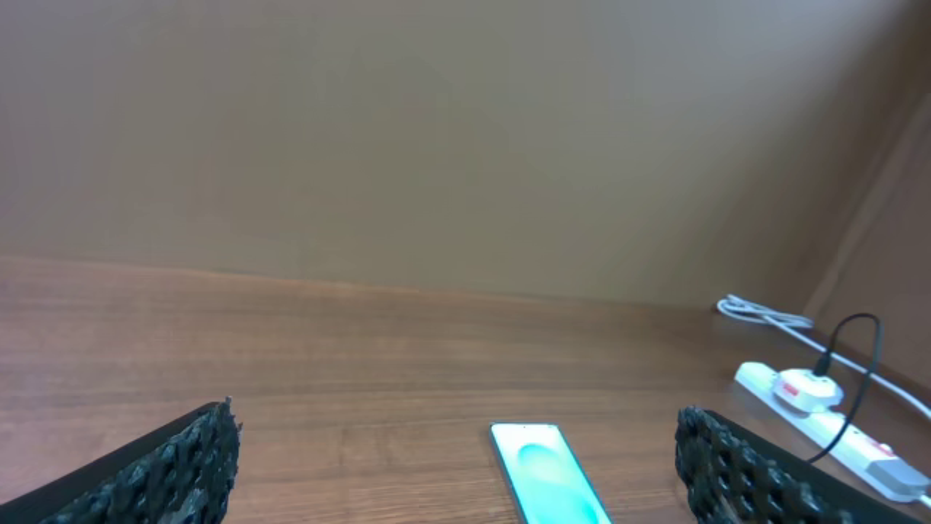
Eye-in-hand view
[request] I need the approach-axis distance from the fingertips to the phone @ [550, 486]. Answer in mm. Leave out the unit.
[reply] 185
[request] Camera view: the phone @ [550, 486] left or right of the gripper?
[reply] right
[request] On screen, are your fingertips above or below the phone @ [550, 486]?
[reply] above
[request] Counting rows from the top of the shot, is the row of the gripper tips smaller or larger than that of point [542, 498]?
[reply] smaller
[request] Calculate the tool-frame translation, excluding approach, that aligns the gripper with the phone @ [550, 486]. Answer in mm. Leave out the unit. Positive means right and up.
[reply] [67, -250]
